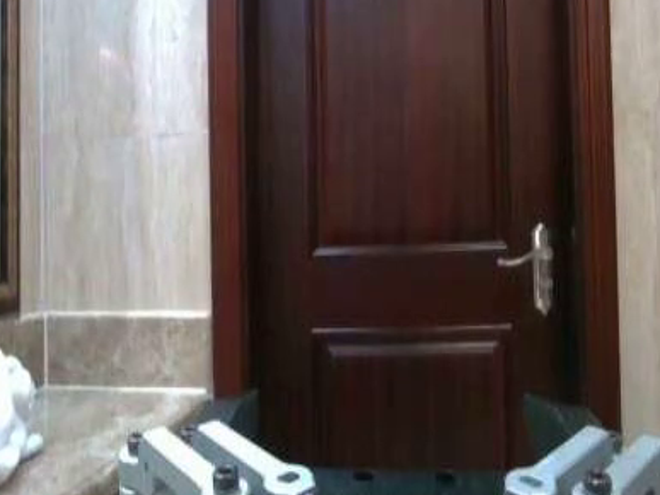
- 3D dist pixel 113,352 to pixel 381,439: 0.59 m.
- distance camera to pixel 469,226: 1.22 m.
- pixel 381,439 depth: 1.24 m.
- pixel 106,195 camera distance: 1.22 m.
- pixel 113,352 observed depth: 1.20 m.
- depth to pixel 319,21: 1.26 m.
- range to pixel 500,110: 1.20 m.
